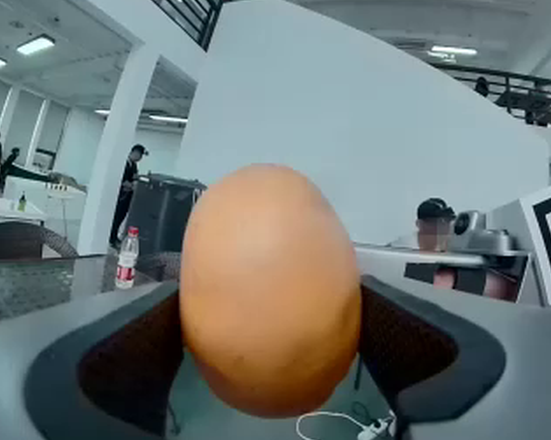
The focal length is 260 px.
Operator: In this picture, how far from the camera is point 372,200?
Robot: 2.37 meters
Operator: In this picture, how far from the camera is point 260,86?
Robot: 2.68 meters
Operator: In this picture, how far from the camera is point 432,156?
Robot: 2.18 meters
